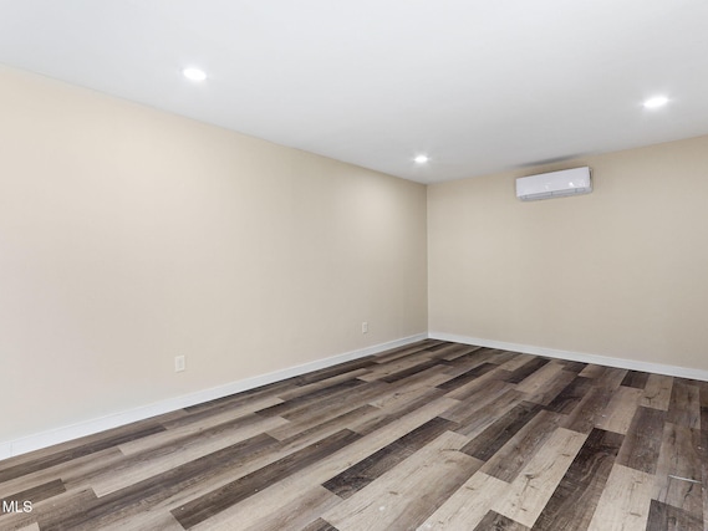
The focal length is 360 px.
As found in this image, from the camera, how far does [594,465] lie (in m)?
2.07

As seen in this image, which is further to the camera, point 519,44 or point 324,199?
point 324,199

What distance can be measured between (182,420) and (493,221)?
4.27 metres

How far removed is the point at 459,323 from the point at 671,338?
227cm

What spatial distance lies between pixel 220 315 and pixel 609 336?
4133 mm

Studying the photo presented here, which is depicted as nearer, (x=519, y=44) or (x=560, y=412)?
(x=519, y=44)

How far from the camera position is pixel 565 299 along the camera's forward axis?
14.3 feet

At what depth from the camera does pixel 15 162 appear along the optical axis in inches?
84.2

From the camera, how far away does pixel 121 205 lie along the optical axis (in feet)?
8.36

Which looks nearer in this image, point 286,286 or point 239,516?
point 239,516

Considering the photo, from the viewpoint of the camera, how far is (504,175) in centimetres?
481

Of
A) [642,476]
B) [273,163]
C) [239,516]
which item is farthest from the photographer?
[273,163]

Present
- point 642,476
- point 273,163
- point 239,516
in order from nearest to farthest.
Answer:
point 239,516, point 642,476, point 273,163

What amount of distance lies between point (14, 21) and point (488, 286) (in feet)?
16.5

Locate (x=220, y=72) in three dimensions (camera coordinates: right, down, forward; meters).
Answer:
(-0.85, -1.23, 2.25)

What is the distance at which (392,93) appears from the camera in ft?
8.49

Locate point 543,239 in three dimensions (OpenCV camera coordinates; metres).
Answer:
(2.33, -0.33, 4.50)

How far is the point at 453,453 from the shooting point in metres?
2.19

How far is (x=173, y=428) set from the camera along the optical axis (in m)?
2.51

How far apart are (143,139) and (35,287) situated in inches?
49.6

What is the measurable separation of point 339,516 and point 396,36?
2424 millimetres

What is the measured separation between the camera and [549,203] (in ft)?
14.6

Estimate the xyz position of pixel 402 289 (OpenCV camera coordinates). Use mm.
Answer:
(677, 331, 5070)
